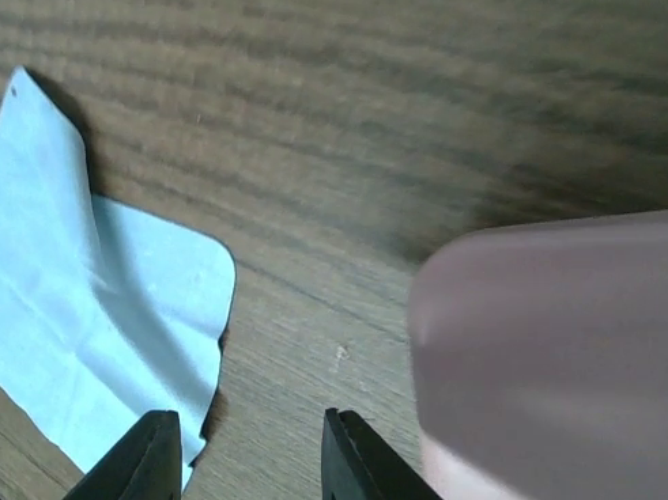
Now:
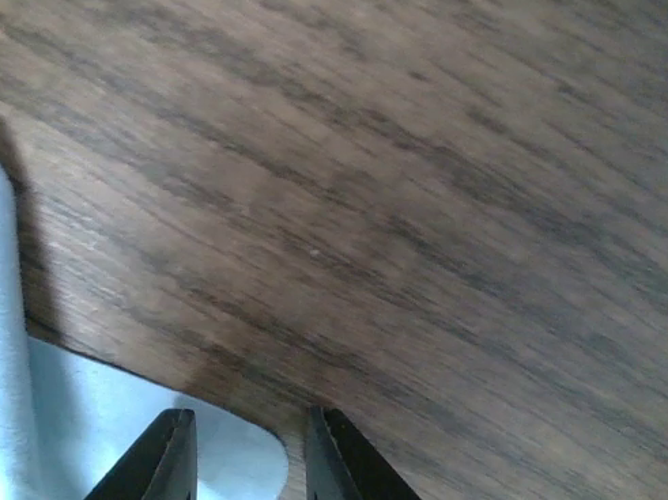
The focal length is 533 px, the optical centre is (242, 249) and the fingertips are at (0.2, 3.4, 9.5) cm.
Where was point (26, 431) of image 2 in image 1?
[93, 244]
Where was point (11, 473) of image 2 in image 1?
[86, 266]
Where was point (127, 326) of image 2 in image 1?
[133, 186]
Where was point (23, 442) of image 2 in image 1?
[91, 250]
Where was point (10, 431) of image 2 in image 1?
[85, 244]
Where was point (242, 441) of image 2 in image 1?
[196, 244]
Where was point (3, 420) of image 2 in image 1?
[85, 237]
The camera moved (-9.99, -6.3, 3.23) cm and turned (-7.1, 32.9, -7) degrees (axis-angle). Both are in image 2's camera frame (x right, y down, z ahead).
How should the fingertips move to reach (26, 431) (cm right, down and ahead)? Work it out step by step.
In image 1: (93, 244)
Lens distortion: small
With the camera's turn undone = (93, 244) rotated by (7.1, -32.9, 7) degrees = (-358, 106)
Parallax in x = -358 − 26 = -384 px
Pixels from centre = -358 − 242 = -600 px
Depth = (focal length × move right − pixels from centre × move ahead) / parallax = (533 × (-9.99) − (-600) × 3.23) / (-384) = (-5324.67 − (-1938)) / (-384) = -3386.67 / (-384) = 8.8 cm
Right of the camera = (x − centre x) × depth / focal length = (26 − 242) × 8.8 / 533 = -3.6 cm
Down from the camera = (y − centre y) × depth / focal length = (431 − 249) × 8.8 / 533 = 3.0 cm
Offset = (right, down, depth) − fingertips = (-3.6, 3.0, 8.8) − (0.2, 3.4, 9.5) = (-3.8, -0.4, -0.7) cm
If I closed now, would that point be between the fingertips? maybe
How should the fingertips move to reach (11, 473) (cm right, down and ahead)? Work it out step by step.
In image 1: (86, 266)
Lens distortion: small
With the camera's turn undone = (86, 266) rotated by (7.1, -32.9, 7) degrees = (-375, 136)
Parallax in x = -375 − 11 = -386 px
Pixels from centre = -375 − 242 = -617 px
Depth = (focal length × move right − pixels from centre × move ahead) / parallax = (533 × (-9.99) − (-617) × 3.23) / (-386) = (-5324.67 − (-1992.91)) / (-386) = -3331.76 / (-386) = 8.6 cm
Right of the camera = (x − centre x) × depth / focal length = (11 − 242) × 8.6 / 533 = -3.7 cm
Down from the camera = (y − centre y) × depth / focal length = (473 − 249) × 8.6 / 533 = 3.6 cm
Offset = (right, down, depth) − fingertips = (-3.7, 3.6, 8.6) − (0.2, 3.4, 9.5) = (-3.9, 0.2, -0.9) cm
If I closed now, would that point be between the fingertips? maybe
